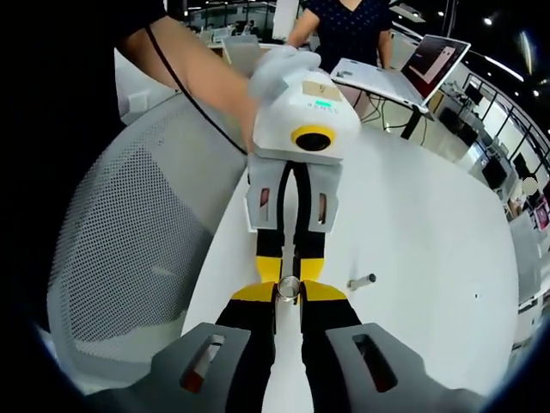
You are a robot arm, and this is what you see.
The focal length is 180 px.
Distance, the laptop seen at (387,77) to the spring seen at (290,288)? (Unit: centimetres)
62.1 centimetres
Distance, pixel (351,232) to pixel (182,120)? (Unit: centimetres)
30.2 centimetres
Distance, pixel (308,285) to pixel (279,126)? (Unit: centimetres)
9.7 centimetres
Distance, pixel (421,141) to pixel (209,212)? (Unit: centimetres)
278.9 centimetres
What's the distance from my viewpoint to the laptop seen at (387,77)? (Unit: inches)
15.7 inches
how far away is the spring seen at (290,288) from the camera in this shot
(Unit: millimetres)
119 millimetres
